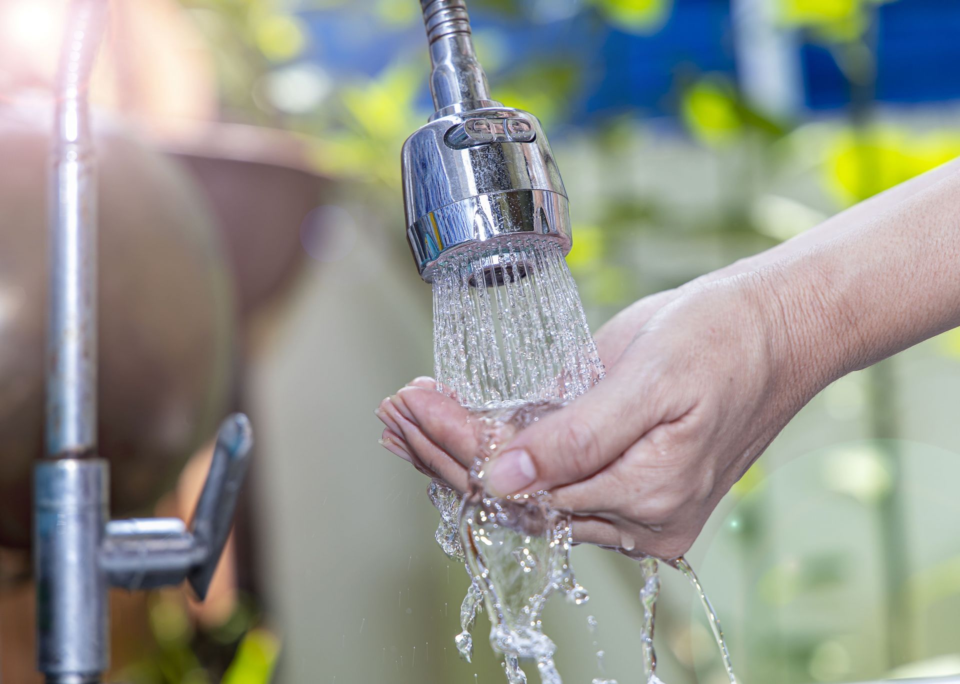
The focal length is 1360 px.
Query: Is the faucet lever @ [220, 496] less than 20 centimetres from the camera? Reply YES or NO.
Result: NO
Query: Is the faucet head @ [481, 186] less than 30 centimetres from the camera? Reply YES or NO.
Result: NO
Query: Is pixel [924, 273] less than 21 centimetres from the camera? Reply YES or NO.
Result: NO
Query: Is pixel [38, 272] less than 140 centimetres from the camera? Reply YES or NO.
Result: YES
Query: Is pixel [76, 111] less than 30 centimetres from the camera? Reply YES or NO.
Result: NO
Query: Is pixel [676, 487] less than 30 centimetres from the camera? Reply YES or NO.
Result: NO
